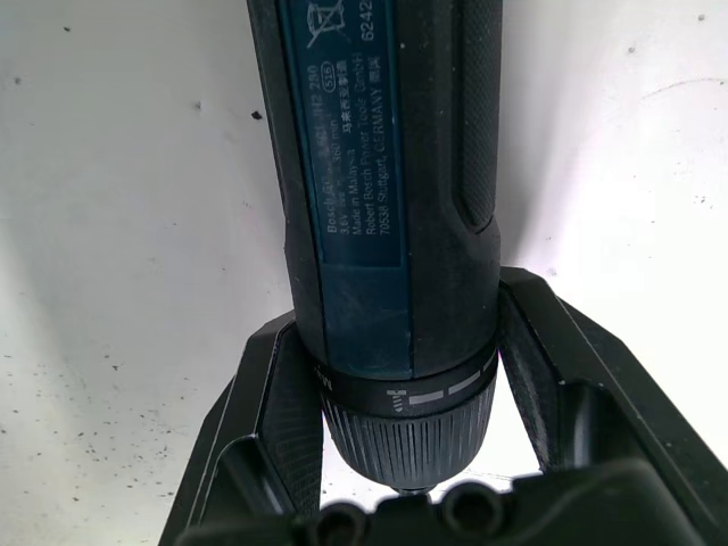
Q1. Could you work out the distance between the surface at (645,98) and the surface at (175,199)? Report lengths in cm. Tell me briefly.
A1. Somewhere around 9.8 cm.

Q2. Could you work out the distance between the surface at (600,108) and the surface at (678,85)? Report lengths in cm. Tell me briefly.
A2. Somewhere around 1.5 cm.

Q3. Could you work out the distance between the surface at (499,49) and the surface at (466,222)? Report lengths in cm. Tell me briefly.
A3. Somewhere around 2.7 cm.

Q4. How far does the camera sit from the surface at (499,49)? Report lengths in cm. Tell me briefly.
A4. Approximately 6.7 cm.

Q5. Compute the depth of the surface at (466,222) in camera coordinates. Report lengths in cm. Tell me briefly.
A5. It's about 6.7 cm away.

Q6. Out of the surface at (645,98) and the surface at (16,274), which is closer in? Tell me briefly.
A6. The surface at (645,98), by the look of it.

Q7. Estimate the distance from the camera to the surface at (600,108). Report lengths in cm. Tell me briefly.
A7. I'd say 8.7 cm.

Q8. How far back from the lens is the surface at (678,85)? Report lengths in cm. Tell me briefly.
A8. I'd estimate 8.4 cm.

